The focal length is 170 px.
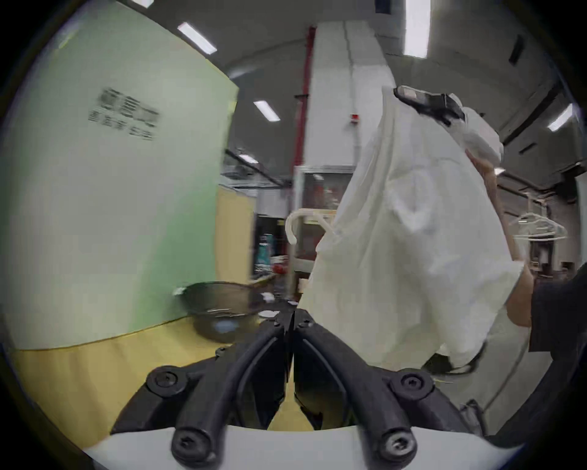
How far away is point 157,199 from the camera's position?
0.540 m

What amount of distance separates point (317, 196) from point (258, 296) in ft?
2.927

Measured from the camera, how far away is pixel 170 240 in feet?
1.986

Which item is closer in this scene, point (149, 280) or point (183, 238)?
point (149, 280)

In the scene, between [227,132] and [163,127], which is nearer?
[163,127]

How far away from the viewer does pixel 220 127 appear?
0.802 meters

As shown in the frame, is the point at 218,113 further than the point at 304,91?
No

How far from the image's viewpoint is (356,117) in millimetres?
1381

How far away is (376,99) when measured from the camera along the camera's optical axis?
1.337 m

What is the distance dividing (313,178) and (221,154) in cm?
75.1

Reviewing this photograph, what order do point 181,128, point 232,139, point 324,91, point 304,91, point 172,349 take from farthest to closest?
point 232,139, point 304,91, point 324,91, point 181,128, point 172,349

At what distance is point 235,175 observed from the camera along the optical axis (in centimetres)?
673.6

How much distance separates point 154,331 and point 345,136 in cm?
197.1

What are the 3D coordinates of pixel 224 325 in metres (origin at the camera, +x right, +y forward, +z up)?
(-0.235, 0.510, -0.306)

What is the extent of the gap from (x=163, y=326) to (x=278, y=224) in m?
3.526

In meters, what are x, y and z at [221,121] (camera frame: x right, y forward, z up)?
(-0.414, 0.800, 0.651)

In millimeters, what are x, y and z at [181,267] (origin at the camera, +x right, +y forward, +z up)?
(-495, 659, -140)

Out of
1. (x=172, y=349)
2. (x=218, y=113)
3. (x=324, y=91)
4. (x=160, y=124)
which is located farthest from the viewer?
(x=324, y=91)

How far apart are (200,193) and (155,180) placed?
0.244 meters

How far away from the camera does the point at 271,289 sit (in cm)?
167.6

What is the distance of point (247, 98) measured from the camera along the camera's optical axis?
3831 mm

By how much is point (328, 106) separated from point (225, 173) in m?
5.997

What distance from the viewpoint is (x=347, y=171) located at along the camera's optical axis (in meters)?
1.235
